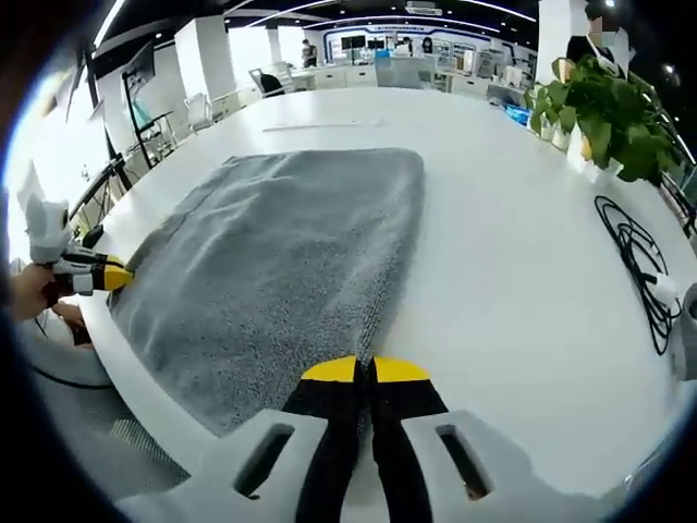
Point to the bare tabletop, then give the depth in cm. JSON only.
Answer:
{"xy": [512, 272], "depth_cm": 17.0}

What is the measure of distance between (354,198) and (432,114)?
426mm

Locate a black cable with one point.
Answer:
(643, 267)

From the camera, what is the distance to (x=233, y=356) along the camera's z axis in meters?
0.134

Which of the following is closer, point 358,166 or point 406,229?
point 406,229

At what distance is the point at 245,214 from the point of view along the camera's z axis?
0.222 m

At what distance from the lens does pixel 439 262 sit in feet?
0.602

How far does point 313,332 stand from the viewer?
0.144 m

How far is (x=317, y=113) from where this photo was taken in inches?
20.64

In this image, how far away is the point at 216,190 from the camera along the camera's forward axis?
291mm

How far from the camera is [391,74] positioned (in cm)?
180.5

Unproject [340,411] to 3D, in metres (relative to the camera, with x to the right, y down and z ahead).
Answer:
(-0.007, 0.054, 0.067)

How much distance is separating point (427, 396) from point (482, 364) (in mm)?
81

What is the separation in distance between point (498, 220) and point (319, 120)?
0.459m

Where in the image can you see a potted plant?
(610, 110)

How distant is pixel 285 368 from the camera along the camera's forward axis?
129 mm

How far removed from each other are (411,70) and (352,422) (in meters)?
2.679

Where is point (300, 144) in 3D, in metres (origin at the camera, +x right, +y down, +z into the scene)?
(-0.108, -0.204, 0.377)

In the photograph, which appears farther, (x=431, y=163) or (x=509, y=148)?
(x=509, y=148)

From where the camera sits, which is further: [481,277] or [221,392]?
[481,277]
